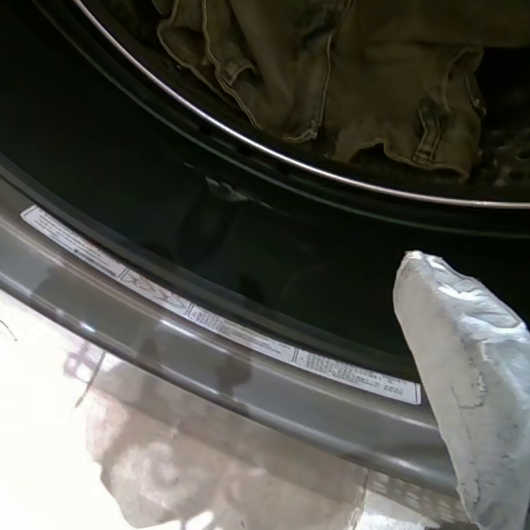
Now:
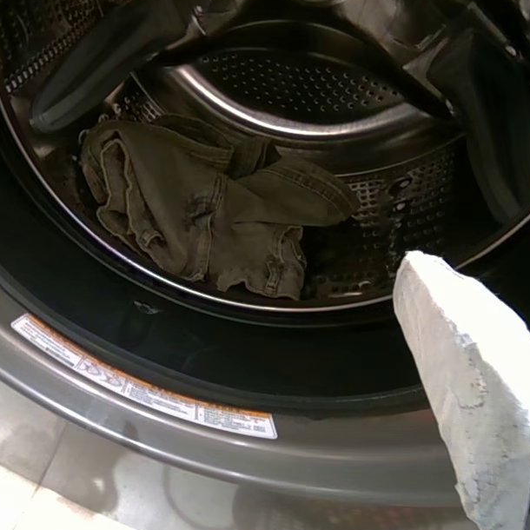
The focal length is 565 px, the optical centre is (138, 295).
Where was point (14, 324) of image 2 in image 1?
[24, 214]
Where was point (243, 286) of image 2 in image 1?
[380, 150]
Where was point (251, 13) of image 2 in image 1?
out of view
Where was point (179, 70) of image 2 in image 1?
out of view
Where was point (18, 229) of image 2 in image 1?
[10, 64]
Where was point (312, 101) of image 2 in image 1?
out of view
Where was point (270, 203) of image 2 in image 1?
[434, 9]
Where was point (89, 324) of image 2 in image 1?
[132, 224]
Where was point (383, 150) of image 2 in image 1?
out of view
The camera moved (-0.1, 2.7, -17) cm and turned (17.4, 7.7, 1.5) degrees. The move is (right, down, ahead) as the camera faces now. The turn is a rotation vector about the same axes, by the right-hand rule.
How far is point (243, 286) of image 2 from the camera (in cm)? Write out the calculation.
In image 1: (380, 150)
Lens distortion: small
With the camera's turn undone = (380, 150) rotated by (-17.4, -7.7, -1.5) degrees = (287, 323)
Parallax in x = 287 - 243 = 44 px
Pixels from centre = 287 - 138 = 149 px
Depth = (focal length * move right - pixels from centre * move ahead) / parallax = (565 * (-0.1) - 149 * (-17)) / 44 = (-56.5 - (-2533)) / 44 = 2476.5 / 44 = 56.3 cm
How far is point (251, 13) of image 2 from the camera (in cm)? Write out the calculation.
In image 1: out of view, so can't triangulate
Estimated depth: about 70.9 cm
